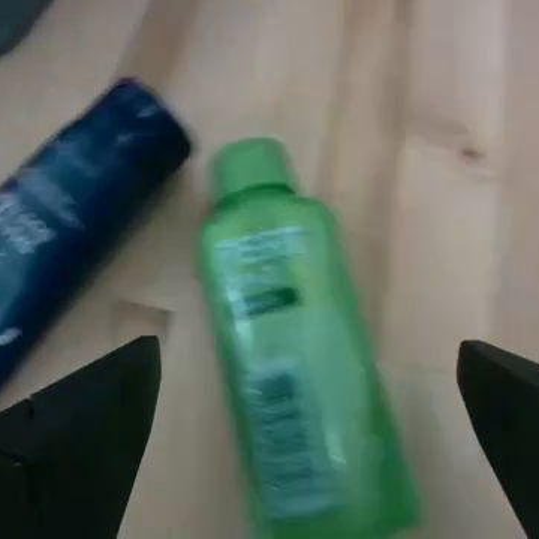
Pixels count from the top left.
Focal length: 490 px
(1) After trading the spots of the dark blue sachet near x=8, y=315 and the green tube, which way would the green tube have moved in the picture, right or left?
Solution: left
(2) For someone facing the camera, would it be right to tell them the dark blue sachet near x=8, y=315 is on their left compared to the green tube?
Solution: no
